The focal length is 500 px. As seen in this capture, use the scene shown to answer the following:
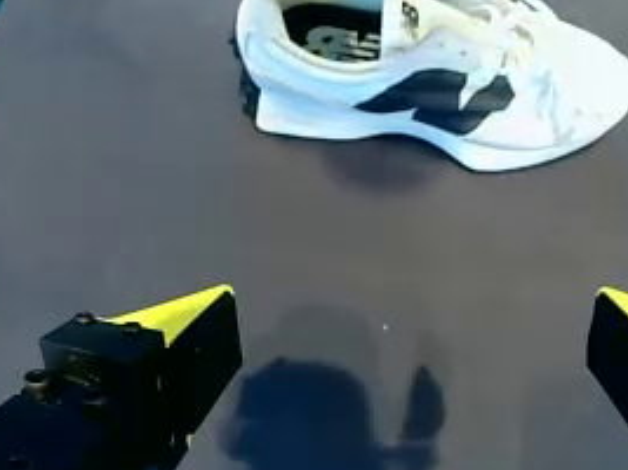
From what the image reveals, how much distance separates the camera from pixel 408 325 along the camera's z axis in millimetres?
320

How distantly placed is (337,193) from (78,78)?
0.234 metres

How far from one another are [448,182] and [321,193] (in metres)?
0.090

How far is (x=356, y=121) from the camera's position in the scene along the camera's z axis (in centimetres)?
32.7

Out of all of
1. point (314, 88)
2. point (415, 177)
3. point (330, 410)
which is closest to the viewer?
point (314, 88)

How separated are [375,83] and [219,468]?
10.56 inches

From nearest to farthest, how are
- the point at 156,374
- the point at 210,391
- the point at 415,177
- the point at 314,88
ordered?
the point at 156,374 < the point at 210,391 < the point at 314,88 < the point at 415,177

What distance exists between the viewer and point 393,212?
336mm

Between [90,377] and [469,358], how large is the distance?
0.279 metres

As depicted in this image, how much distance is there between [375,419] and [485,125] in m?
0.207

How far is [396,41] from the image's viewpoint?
0.856 feet

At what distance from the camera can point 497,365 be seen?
0.312 metres

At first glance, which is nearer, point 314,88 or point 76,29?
point 314,88

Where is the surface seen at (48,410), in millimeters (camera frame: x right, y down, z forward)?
(-45, 31, 71)

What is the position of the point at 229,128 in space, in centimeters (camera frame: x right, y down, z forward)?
(-6.3, -7.5, 35.2)

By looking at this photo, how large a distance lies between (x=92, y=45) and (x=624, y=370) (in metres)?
0.421

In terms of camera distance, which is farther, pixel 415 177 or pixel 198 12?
pixel 198 12

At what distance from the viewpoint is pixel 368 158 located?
13.55 inches

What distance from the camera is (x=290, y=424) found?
310mm

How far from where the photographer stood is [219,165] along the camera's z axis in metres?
0.346

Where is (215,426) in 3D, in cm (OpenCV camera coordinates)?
(-6.9, 12.9, 31.1)

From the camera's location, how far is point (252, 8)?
0.858ft

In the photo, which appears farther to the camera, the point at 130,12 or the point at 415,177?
the point at 130,12
